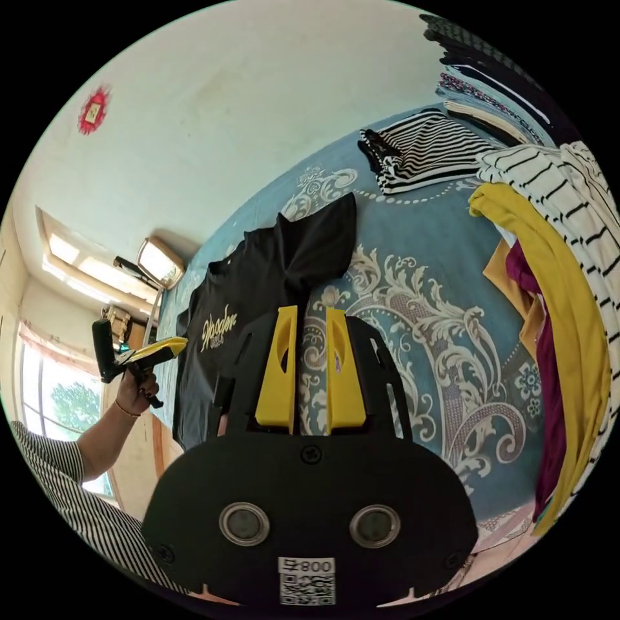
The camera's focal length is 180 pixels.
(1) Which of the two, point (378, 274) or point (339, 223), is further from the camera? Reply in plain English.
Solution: Point (339, 223) sits farther back.
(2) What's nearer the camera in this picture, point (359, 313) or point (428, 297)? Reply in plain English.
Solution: I'd say point (428, 297).
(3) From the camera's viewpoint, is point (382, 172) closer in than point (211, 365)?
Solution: Yes
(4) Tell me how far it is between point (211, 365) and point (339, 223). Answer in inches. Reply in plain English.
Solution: I'd say 19.5 inches.
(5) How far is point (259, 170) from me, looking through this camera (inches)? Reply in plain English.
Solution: Roughly 26.9 inches from the viewpoint.
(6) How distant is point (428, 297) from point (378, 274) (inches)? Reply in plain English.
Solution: The distance is about 3.4 inches.
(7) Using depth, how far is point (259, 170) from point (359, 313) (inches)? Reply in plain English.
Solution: Approximately 33.9 inches.
